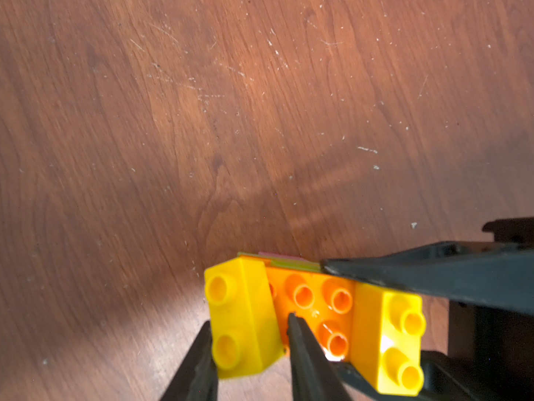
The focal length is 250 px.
How wide is the small yellow lego brick seen at (247,346), so I know how far to open the claw (cm)?
-> 2.2 cm
In this picture, how far from the camera is the small yellow lego brick seen at (247,346)?
A: 7.2 cm B: 5.1 cm
-> A
